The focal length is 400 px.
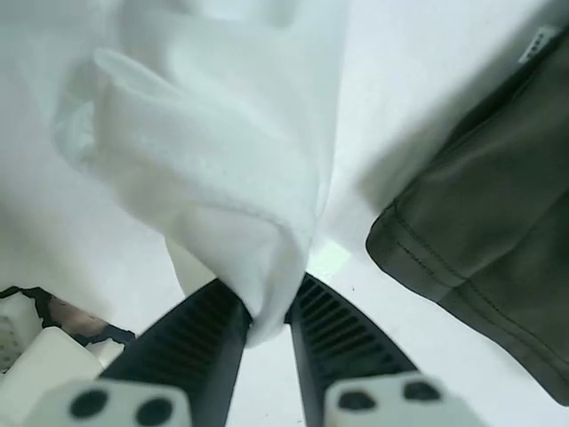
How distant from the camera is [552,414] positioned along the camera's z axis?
0.214 m

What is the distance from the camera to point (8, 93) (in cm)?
16.6

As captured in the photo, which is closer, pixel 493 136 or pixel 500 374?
pixel 493 136

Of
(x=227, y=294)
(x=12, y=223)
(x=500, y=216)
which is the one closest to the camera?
(x=227, y=294)

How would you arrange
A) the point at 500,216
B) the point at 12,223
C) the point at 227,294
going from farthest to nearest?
the point at 12,223, the point at 500,216, the point at 227,294

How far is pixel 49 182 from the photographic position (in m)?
0.184

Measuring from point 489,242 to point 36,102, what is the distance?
0.187m

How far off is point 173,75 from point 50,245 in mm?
124

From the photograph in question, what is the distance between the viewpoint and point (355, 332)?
0.317 feet

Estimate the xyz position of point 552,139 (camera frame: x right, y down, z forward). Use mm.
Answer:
(85, -25, 132)

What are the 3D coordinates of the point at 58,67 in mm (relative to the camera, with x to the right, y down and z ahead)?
(-92, -57, 157)

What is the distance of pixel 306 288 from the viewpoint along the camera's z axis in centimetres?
12.0

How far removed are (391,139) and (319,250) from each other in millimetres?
59

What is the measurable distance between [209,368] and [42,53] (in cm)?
14.3

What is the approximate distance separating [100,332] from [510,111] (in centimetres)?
22.9

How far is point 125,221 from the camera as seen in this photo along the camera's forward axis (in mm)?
189

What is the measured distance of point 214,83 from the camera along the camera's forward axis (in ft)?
0.436

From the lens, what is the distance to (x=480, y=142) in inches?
5.30

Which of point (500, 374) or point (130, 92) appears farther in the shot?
point (500, 374)

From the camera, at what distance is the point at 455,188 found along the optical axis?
0.141m

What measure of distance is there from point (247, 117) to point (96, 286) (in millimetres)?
135

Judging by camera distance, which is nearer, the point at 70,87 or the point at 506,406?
the point at 70,87

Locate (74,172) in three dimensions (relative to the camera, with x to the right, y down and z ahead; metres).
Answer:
(-0.098, -0.019, 0.180)
